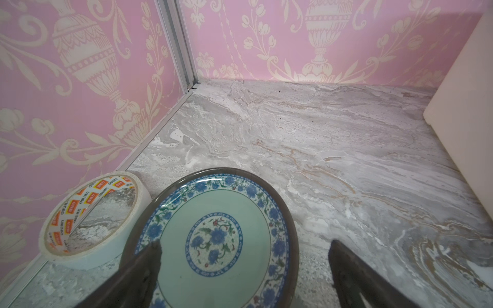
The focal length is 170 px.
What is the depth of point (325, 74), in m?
0.396
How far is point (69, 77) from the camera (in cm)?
22.8
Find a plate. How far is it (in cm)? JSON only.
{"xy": [218, 219], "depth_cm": 18.0}
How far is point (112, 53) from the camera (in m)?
0.279
